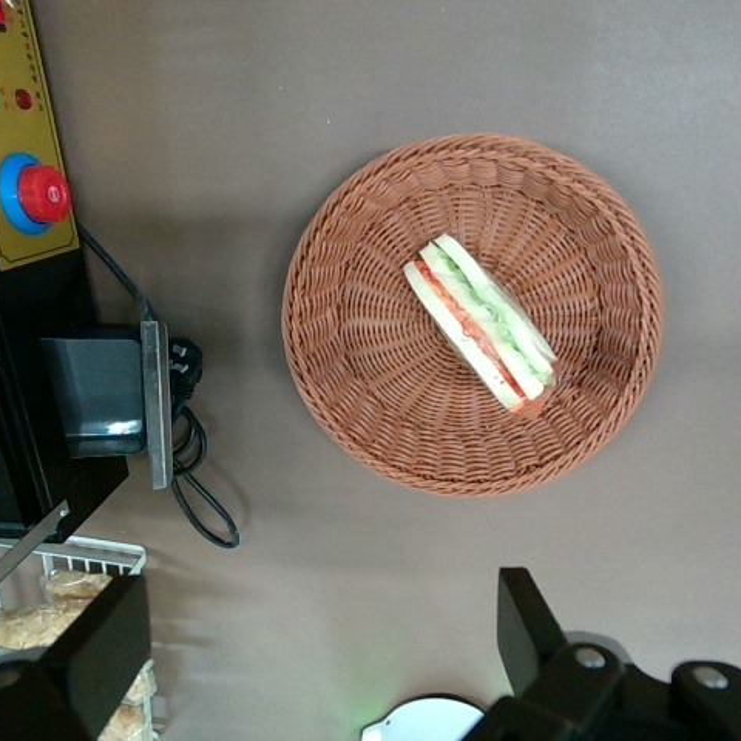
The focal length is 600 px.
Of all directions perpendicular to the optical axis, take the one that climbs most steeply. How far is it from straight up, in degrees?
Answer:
66
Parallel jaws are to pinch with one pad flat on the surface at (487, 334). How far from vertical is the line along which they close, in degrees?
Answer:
43
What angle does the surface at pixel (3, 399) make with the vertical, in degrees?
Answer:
32
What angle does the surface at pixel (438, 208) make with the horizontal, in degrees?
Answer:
5
